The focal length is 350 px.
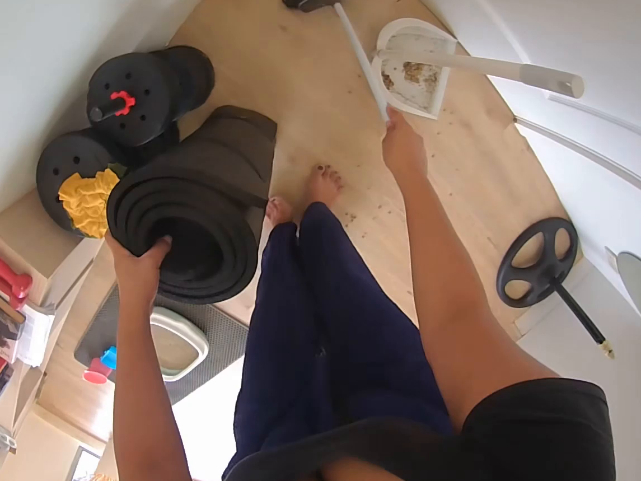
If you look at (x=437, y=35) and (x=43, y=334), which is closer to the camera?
(x=43, y=334)

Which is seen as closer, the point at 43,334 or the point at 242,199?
the point at 242,199

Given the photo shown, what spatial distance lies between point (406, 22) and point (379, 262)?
77.1cm

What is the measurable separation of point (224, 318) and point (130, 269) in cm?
90.1

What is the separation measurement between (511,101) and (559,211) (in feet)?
1.719

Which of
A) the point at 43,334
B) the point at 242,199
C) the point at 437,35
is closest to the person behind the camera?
the point at 242,199

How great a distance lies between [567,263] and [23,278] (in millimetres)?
1824

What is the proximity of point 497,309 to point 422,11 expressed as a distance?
1.220m

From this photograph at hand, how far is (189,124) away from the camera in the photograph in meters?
0.861

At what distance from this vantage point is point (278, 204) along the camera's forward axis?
3.255 ft

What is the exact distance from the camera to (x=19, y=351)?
23.51 inches

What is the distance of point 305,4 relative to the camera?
2.214ft

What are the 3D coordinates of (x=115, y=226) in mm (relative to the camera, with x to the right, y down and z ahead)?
(-263, -16, 388)

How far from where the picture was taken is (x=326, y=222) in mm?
925

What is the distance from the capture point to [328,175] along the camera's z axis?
1.009 meters

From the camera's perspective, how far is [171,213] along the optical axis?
0.383m

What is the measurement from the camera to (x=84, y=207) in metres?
0.529

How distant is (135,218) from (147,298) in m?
0.101

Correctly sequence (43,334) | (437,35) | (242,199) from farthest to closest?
(437,35)
(43,334)
(242,199)

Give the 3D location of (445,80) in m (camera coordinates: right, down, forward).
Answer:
(0.379, -0.459, 0.888)

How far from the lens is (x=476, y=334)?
0.883 feet

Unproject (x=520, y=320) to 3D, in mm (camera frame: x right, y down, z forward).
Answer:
(982, 399, 1443)
